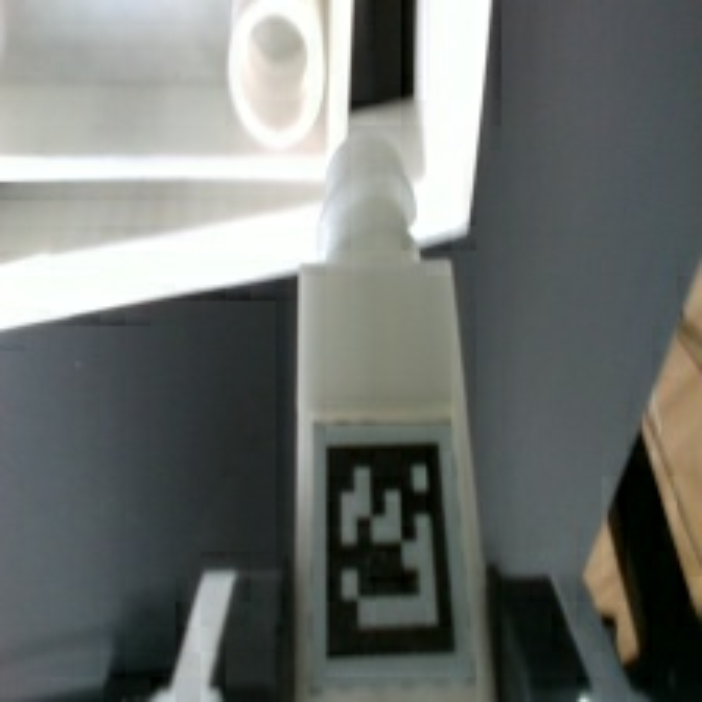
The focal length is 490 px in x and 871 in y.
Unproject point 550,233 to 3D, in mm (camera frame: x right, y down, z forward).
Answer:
(103, -33, 264)

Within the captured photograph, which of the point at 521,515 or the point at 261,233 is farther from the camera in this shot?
the point at 521,515

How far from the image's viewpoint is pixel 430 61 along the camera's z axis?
17.7 centimetres

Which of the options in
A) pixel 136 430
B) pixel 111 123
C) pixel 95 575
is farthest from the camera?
pixel 95 575

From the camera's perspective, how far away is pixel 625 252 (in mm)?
276

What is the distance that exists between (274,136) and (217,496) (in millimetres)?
203

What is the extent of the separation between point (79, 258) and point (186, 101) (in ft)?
0.181

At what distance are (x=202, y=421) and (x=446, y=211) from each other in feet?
0.572

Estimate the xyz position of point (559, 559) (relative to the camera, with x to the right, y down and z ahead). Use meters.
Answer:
(0.181, 0.107, 0.442)

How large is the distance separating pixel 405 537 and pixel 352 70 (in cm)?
15.6

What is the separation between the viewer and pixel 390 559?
7.4cm

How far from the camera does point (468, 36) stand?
0.569 feet

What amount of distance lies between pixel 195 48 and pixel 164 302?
92 millimetres

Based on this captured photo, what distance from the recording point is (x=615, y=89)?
228mm

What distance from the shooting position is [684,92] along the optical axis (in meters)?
0.232

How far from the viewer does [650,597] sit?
0.750 metres

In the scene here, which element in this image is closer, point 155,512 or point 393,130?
point 393,130

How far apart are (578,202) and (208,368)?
20.7 centimetres

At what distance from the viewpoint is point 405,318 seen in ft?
0.276

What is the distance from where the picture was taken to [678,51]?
0.222 metres

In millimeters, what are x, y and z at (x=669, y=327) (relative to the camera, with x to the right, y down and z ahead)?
(195, -6, 310)

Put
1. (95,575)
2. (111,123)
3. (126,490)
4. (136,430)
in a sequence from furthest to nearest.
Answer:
(95,575) → (126,490) → (136,430) → (111,123)

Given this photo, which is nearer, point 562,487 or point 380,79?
point 380,79
